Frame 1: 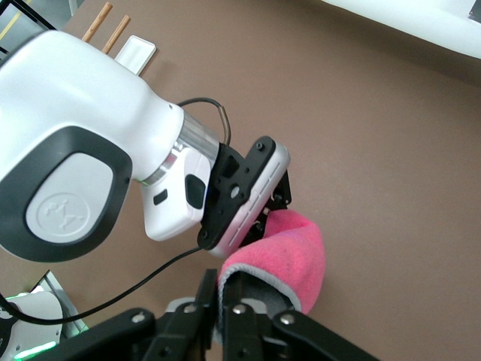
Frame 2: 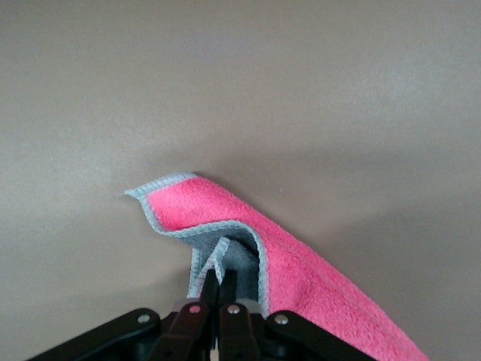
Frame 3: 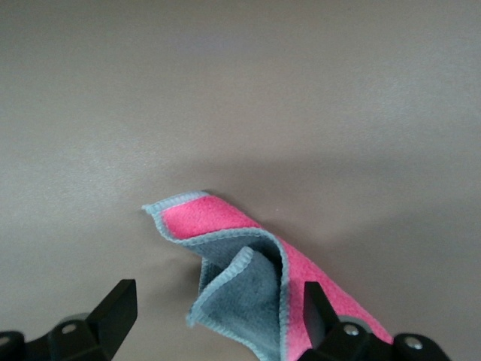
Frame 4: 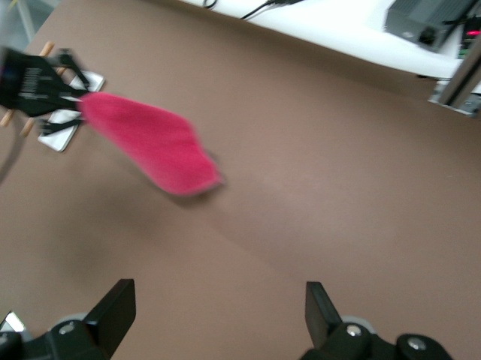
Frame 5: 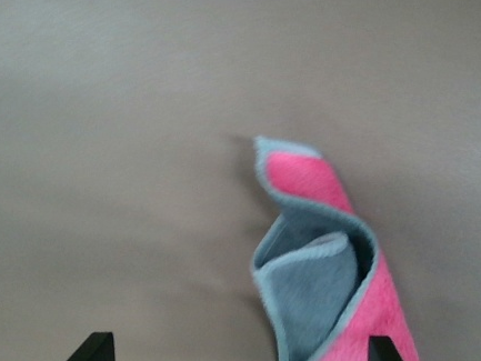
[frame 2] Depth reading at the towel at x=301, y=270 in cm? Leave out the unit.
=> 14.8
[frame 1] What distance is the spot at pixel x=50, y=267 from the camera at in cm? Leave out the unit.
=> 72.7
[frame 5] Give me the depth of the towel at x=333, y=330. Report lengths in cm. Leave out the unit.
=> 21.1
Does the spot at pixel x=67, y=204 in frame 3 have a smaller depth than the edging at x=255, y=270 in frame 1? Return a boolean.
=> False
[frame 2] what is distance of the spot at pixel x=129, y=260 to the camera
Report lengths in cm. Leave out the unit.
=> 17.0
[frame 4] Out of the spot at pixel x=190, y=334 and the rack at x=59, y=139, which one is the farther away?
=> rack at x=59, y=139
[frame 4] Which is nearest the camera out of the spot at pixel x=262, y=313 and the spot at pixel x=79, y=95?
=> spot at pixel x=79, y=95
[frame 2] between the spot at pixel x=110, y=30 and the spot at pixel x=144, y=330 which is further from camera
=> spot at pixel x=110, y=30
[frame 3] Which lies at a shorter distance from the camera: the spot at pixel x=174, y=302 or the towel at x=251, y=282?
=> towel at x=251, y=282
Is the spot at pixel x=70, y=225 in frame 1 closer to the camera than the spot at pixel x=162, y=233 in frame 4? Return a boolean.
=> True
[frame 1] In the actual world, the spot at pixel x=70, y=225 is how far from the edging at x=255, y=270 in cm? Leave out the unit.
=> 13.2
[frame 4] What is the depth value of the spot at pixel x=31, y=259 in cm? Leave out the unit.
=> 74.2
